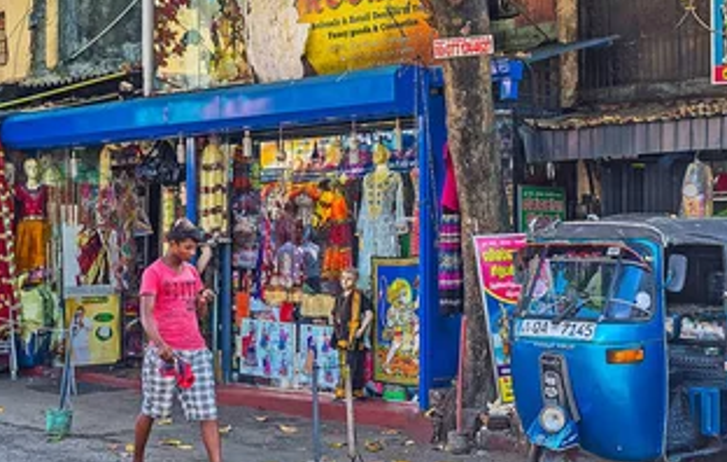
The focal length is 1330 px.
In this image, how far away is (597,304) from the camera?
366 inches

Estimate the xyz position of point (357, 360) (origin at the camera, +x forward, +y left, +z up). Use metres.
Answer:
(13.32, 0.06, -1.29)

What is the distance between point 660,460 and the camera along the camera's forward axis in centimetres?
949

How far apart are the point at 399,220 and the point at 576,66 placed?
234cm

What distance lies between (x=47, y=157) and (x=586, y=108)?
7041 mm

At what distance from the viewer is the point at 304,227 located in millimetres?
14112

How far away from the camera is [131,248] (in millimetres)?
16553

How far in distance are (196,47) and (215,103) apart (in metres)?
2.12

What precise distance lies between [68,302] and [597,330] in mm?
8584

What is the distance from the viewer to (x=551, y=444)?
892 cm

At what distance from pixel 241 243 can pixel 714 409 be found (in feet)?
21.6

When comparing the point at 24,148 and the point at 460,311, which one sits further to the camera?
the point at 24,148

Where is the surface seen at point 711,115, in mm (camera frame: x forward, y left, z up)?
(11419, -2979, 987)

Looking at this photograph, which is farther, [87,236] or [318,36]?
[87,236]

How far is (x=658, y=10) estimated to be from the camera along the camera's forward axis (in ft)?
42.5

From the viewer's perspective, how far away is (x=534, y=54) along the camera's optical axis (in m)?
12.5

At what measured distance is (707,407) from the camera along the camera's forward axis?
9676 millimetres

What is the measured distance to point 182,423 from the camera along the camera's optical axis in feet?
42.4

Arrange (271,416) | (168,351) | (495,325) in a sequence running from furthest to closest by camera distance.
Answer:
(271,416), (495,325), (168,351)

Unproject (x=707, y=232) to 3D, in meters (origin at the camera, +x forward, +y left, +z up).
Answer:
(10.11, -2.60, -0.01)

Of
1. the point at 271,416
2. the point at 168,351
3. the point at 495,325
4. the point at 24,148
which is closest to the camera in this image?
the point at 168,351

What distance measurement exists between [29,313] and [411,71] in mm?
6640
